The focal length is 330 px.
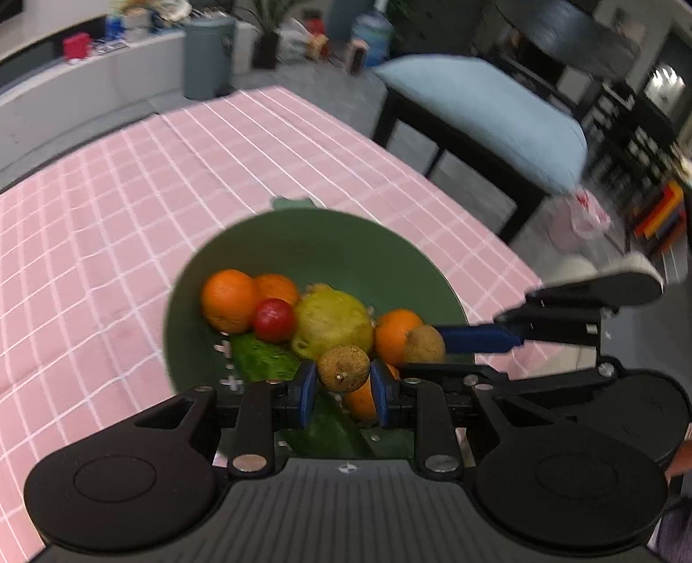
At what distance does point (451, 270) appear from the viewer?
0.36 metres

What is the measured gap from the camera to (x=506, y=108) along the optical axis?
1.640 feet

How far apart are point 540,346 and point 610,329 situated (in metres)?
0.25

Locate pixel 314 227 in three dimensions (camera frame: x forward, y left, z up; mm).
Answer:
(255, 25, 43)

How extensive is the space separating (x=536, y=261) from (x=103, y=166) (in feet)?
4.38

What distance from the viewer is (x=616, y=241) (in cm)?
162.9

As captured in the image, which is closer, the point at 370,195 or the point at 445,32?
the point at 370,195

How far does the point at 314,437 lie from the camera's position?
5.72 inches

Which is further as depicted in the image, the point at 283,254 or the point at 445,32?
the point at 445,32

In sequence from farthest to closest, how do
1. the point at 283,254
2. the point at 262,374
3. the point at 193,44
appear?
the point at 193,44 > the point at 283,254 > the point at 262,374

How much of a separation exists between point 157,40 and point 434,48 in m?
2.34

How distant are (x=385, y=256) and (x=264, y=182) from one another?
200 mm

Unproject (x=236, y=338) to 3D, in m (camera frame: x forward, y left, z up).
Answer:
(0.215, 0.076, -0.039)

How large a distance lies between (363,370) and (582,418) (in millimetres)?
101

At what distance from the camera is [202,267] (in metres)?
0.20

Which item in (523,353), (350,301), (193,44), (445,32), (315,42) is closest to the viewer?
(350,301)

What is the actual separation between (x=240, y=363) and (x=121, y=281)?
162 millimetres

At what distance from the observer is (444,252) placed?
37.5 centimetres

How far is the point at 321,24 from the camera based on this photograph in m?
1.72

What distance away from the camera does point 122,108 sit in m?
1.15

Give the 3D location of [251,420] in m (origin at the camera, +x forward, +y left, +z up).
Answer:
(0.078, 0.025, -0.036)

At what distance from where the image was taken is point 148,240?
11.39 inches

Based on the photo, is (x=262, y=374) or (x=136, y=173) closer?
(x=262, y=374)
